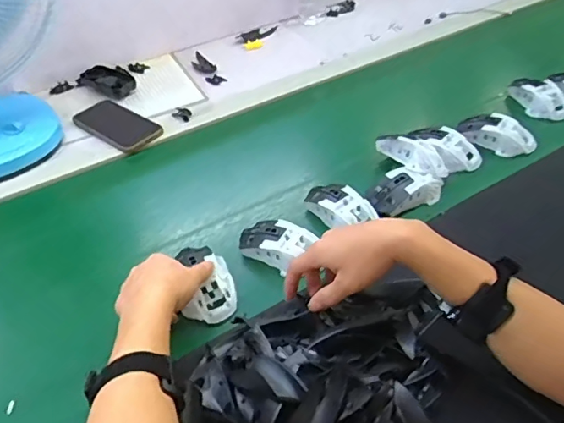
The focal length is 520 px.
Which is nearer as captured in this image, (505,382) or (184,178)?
(505,382)

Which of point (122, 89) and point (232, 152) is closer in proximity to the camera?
point (232, 152)

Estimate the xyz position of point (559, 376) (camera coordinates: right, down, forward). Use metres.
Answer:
(0.247, 0.146, 0.453)

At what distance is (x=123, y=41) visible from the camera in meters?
1.10

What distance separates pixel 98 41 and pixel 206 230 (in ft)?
1.93

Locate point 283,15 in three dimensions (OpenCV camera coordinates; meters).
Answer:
(0.004, -0.434, 1.162)

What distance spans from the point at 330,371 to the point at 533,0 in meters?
1.29

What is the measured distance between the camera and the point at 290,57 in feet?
3.62

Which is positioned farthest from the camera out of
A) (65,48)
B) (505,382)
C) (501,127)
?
(65,48)

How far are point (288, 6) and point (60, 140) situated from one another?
0.57 meters

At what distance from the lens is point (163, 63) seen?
1.04 m

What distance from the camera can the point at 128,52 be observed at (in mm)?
1113

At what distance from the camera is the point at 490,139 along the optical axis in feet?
2.60

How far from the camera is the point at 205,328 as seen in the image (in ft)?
1.96

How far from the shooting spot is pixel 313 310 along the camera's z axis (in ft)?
1.79

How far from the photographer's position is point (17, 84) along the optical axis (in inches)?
40.31

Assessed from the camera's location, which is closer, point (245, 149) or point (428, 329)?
point (428, 329)

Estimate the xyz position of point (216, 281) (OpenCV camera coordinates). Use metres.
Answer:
(-0.075, 0.081, 0.611)

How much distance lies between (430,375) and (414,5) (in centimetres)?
104.8

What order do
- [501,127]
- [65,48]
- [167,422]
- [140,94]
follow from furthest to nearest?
[65,48] > [140,94] > [501,127] > [167,422]

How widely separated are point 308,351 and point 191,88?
0.61m

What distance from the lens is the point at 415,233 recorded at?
486 millimetres

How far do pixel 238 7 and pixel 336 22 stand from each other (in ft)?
0.72
